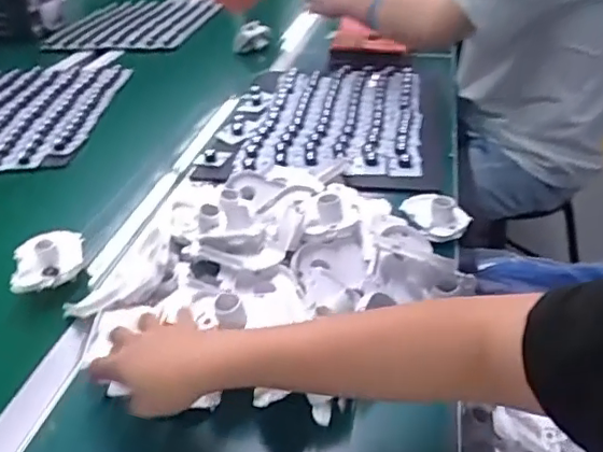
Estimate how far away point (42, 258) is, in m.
0.666
